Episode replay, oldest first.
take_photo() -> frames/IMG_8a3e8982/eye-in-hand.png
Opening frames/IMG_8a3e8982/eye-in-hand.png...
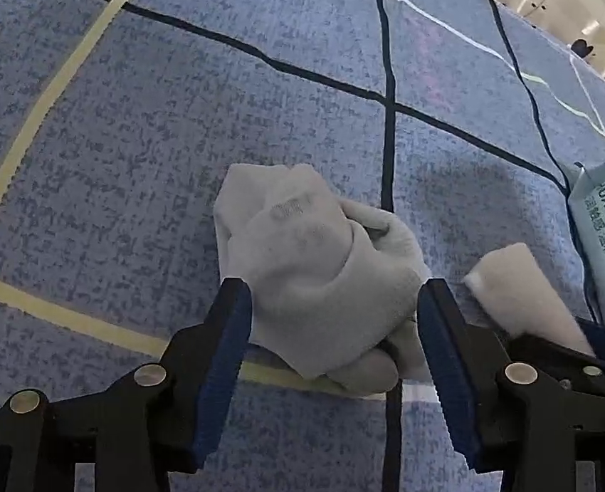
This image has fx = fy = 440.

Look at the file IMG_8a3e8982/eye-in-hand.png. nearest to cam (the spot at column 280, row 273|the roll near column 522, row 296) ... the spot at column 280, row 273
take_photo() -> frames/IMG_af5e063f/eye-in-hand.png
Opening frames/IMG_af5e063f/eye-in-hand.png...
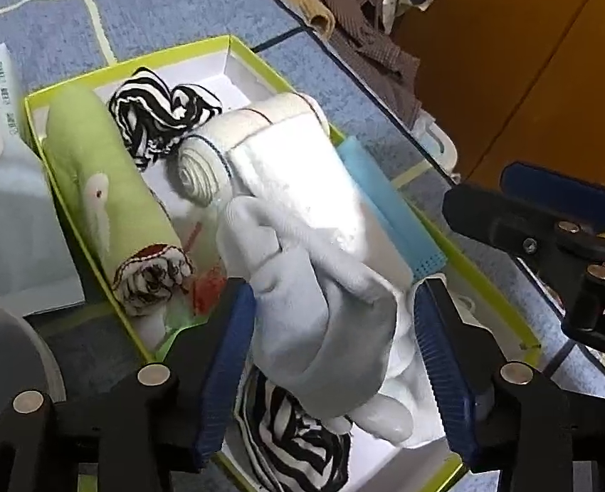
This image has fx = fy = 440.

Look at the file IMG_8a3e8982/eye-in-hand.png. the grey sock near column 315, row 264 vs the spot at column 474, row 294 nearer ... the grey sock near column 315, row 264
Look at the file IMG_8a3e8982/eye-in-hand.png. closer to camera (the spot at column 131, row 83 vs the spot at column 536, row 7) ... the spot at column 131, row 83
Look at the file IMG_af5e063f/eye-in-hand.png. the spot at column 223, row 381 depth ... 9.1 centimetres
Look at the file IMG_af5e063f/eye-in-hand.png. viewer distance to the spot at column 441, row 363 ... 9.3 centimetres
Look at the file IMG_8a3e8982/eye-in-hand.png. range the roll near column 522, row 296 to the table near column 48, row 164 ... 21.5 centimetres
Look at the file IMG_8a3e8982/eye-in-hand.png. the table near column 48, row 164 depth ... 14.3 centimetres
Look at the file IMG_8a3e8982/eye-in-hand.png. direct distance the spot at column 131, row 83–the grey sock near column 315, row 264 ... 12.0 centimetres
